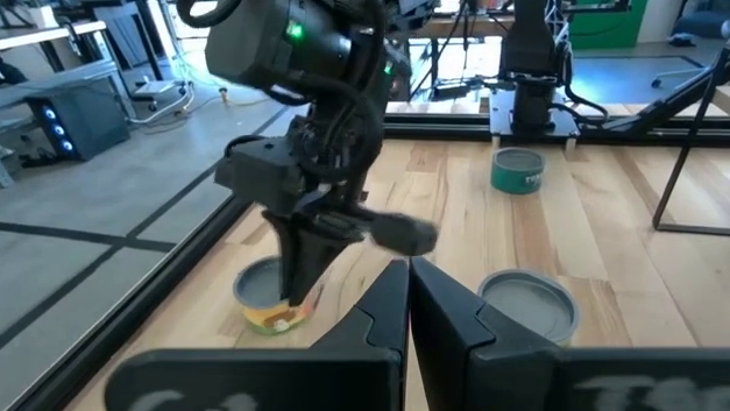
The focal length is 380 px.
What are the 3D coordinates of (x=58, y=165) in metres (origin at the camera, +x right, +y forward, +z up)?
(-2.258, 2.785, 0.292)

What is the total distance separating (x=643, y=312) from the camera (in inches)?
12.00

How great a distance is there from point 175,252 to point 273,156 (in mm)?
218

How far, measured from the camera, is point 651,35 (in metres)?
3.600

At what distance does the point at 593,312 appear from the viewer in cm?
30.9

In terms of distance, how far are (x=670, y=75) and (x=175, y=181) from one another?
3.794m

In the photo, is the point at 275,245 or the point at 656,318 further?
the point at 275,245

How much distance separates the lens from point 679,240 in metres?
0.372

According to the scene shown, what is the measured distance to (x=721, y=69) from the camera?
1.028 ft

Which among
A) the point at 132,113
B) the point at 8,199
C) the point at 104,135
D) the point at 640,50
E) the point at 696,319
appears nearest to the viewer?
the point at 696,319

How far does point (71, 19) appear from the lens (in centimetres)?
306.2

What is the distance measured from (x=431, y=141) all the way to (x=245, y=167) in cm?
41.6

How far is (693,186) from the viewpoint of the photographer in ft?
1.465

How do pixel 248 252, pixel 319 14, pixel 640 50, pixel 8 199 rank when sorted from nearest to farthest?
pixel 319 14 → pixel 248 252 → pixel 8 199 → pixel 640 50

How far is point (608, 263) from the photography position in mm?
353

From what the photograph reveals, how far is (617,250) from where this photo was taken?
367 mm

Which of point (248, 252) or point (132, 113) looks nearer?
point (248, 252)

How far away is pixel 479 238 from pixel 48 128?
3331 millimetres

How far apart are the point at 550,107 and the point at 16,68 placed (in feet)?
11.820

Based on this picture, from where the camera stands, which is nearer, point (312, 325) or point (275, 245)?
point (312, 325)

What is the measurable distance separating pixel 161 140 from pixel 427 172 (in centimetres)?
308.6

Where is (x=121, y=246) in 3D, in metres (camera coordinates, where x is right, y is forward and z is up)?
(-1.201, 1.861, -0.201)

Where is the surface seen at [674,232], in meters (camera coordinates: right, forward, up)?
(0.322, 0.383, -0.028)
